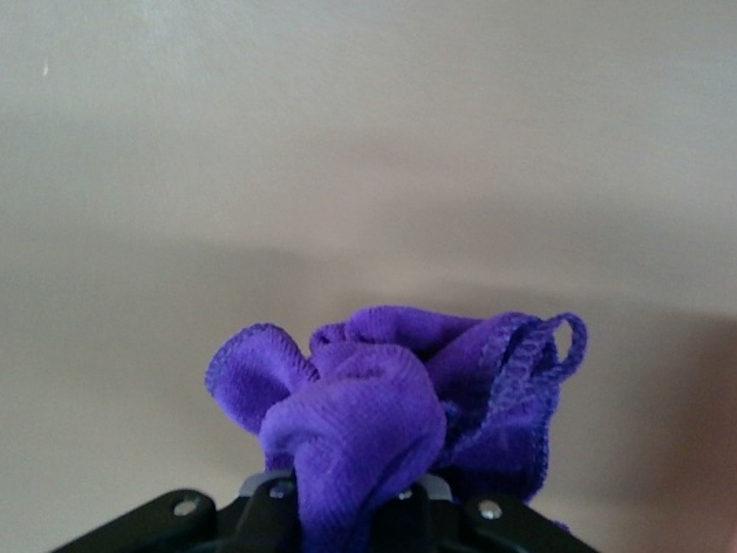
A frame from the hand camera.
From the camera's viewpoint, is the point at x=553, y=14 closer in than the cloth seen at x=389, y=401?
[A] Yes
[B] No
[B]
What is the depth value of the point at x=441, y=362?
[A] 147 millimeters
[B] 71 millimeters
[A]
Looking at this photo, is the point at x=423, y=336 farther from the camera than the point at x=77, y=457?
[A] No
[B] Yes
[A]
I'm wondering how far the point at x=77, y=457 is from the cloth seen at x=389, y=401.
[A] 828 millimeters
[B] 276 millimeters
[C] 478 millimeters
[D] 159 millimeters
[B]
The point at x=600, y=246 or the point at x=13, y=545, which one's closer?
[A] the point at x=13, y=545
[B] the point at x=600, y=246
[B]
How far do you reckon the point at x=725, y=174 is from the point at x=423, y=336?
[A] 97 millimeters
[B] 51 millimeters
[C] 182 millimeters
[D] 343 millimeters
[C]
